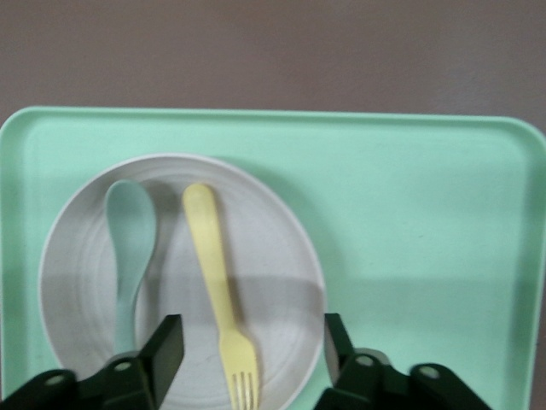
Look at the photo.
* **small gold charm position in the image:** not visible
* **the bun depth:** no bun visible
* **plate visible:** 1
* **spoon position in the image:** x=130, y=247
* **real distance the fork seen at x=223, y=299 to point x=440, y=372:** 6.2 inches
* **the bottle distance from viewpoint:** no bottle visible
